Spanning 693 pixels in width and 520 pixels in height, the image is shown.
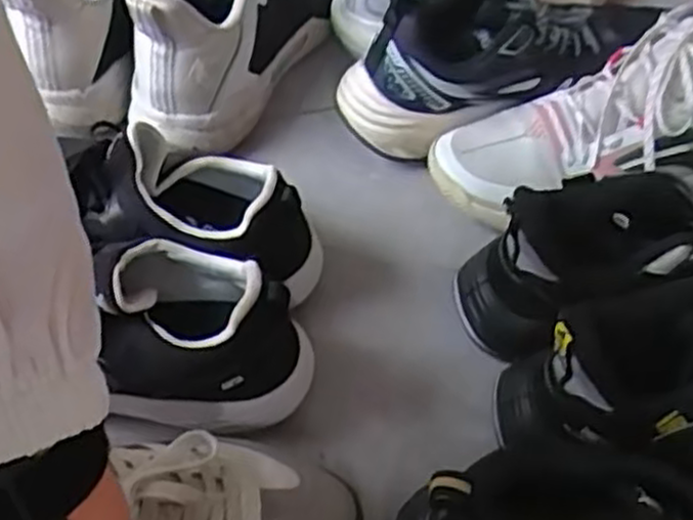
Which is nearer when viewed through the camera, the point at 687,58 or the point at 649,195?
the point at 649,195

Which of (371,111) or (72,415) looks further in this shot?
(371,111)

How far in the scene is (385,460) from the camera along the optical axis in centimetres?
51.0

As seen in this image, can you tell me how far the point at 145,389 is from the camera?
0.500 m

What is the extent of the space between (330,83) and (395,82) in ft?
0.374

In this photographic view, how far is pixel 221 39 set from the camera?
24.10 inches

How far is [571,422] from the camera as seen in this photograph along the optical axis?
0.468 meters

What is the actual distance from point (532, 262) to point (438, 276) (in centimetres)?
10.3

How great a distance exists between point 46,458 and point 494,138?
1.439 feet

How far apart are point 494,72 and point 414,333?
203 millimetres

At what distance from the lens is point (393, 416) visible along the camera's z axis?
532mm

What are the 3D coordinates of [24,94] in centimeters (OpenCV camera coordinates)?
(-9.8, -5.0, 25.3)

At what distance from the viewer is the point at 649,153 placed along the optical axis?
586 millimetres

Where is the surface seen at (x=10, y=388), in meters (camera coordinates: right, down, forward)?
(-0.102, 0.039, 0.245)

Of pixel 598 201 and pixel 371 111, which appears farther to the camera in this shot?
pixel 371 111

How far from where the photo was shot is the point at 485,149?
0.607 meters

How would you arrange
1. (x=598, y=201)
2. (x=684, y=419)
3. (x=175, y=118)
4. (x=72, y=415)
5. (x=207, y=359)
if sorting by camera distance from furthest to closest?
(x=175, y=118), (x=598, y=201), (x=207, y=359), (x=684, y=419), (x=72, y=415)

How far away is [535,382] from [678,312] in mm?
95

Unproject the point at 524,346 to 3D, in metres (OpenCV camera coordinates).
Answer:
(0.120, 0.059, 0.537)

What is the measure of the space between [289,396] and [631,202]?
253mm

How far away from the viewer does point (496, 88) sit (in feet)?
2.020

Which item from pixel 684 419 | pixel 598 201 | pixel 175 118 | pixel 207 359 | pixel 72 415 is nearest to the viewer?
pixel 72 415

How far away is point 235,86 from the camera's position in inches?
25.79
